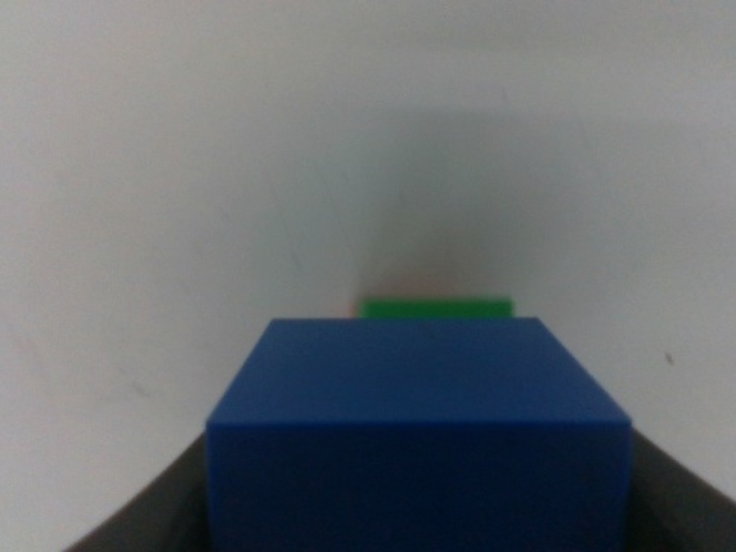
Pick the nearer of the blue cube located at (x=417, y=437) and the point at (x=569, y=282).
The blue cube located at (x=417, y=437)
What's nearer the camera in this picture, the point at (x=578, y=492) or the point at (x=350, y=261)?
The point at (x=578, y=492)
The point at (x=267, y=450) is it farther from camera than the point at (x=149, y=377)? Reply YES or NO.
NO
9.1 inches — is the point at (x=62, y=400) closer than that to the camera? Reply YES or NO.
NO
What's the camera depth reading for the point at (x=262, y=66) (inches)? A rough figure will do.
13 inches
